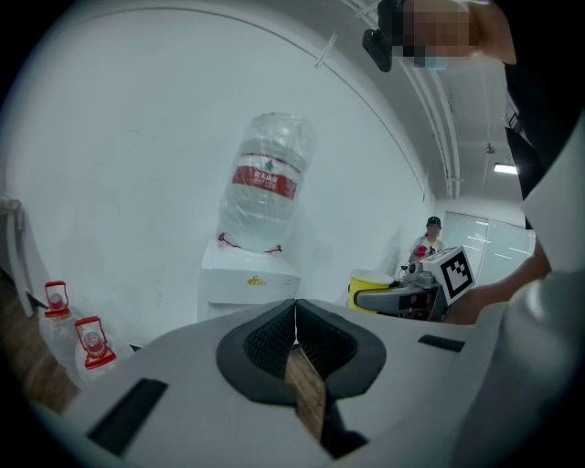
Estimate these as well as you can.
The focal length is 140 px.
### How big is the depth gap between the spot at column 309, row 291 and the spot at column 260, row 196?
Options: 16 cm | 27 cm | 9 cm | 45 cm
45 cm

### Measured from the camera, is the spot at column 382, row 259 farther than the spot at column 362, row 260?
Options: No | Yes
Yes

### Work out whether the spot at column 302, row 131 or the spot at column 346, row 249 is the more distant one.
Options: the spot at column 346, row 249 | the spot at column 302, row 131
the spot at column 346, row 249

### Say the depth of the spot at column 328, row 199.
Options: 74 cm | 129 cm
74 cm

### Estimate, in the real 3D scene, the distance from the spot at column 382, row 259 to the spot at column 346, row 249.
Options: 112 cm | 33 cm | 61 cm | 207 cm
61 cm

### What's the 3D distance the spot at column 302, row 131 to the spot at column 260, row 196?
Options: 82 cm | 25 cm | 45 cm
25 cm

